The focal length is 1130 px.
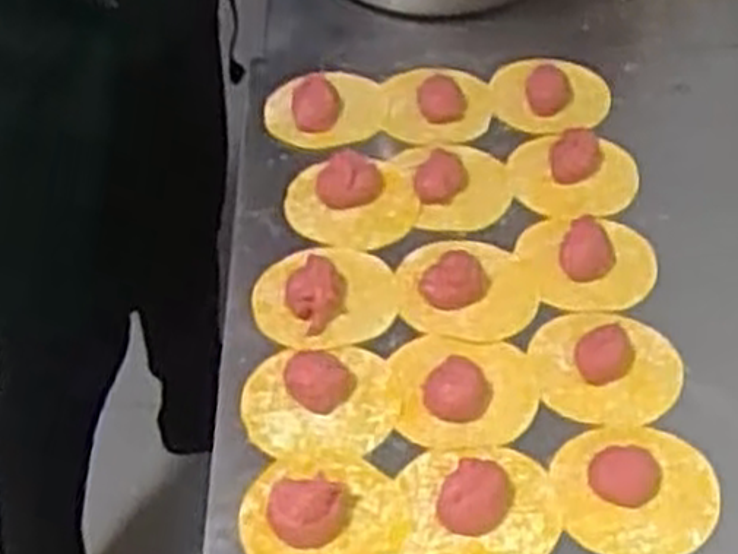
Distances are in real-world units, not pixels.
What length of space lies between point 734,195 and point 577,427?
0.241 metres

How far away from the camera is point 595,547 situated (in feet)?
1.863

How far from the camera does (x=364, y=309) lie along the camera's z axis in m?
0.678

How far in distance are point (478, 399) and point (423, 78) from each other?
0.908 feet

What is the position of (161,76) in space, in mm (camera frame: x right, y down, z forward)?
(-158, -152, 865)

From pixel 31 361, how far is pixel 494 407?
60.1 centimetres

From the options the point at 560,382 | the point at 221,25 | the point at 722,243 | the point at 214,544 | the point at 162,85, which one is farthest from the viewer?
the point at 221,25

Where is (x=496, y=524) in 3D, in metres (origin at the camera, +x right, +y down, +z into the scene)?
(0.065, 0.126, 0.576)

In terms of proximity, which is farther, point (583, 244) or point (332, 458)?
point (583, 244)

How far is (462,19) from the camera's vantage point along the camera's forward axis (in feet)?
2.822

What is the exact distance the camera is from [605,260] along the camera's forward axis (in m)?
0.695

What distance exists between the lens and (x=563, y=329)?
0.659m

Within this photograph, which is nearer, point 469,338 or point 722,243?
point 469,338

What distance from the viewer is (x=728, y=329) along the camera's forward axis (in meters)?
0.682

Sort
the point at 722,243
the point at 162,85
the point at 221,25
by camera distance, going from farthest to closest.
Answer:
the point at 221,25, the point at 162,85, the point at 722,243

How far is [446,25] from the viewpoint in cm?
87.2

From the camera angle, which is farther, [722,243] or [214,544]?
[722,243]

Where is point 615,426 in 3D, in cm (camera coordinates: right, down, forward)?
(13.5, 8.1, 61.4)

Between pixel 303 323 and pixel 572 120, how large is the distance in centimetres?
25.5

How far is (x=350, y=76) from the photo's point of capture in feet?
2.625

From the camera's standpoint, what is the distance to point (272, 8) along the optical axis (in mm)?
956

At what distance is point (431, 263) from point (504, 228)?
62 mm

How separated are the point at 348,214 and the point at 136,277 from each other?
0.326 meters
